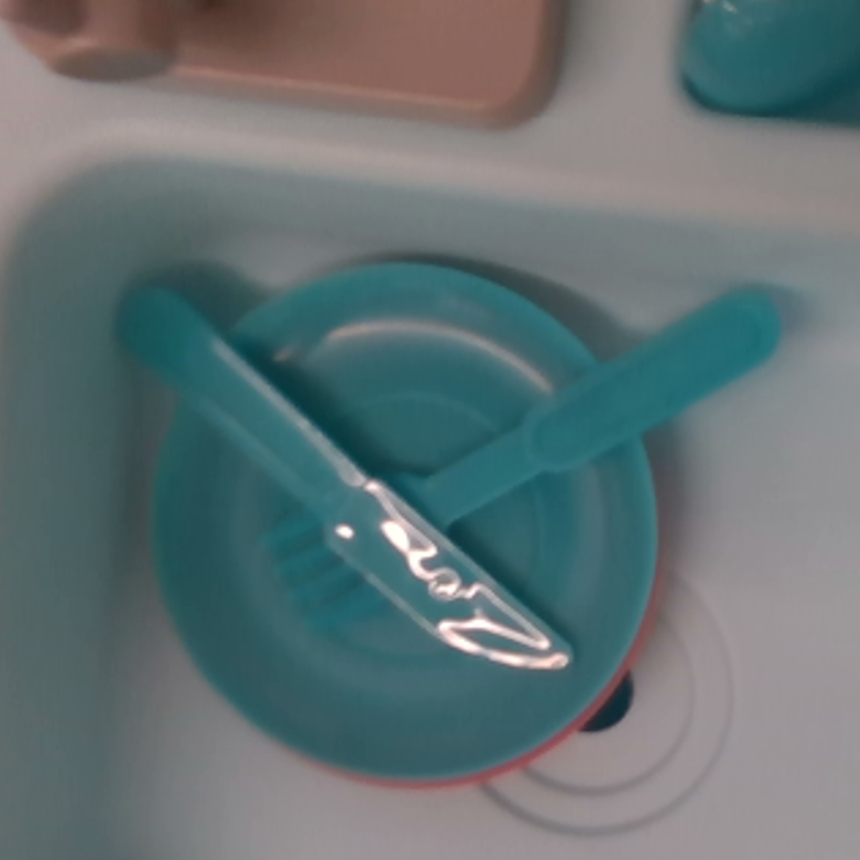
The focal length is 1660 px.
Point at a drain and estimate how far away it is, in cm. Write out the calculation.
Pixel: (648, 746)
Opposite edges: (553, 829), (722, 643)
Apparent size = sqrt((722 - 553)^2 + (829 - 643)^2) = 251 px
Physical size ≈ 5.1 cm
Distance = focal length * physical size / apparent size = 1660 * 5.1 / 251 = 33.7 cm
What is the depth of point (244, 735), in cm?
33.9
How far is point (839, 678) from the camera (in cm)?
32.9
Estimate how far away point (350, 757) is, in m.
0.325
